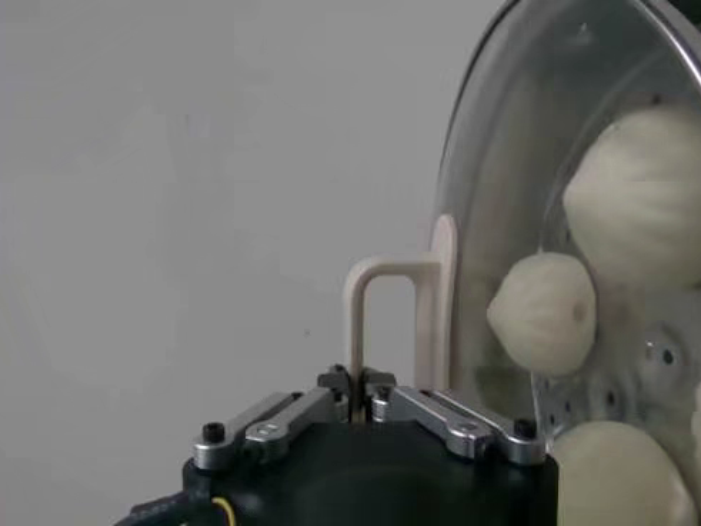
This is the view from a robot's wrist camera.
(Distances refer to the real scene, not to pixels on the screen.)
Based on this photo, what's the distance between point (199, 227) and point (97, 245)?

11.3 cm

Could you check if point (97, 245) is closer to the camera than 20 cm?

Nope.

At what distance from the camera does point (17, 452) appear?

I'd say 52.0 cm.

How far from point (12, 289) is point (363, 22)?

They're about 47.9 cm apart.

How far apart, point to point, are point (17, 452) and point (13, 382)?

My estimate is 8.5 cm.

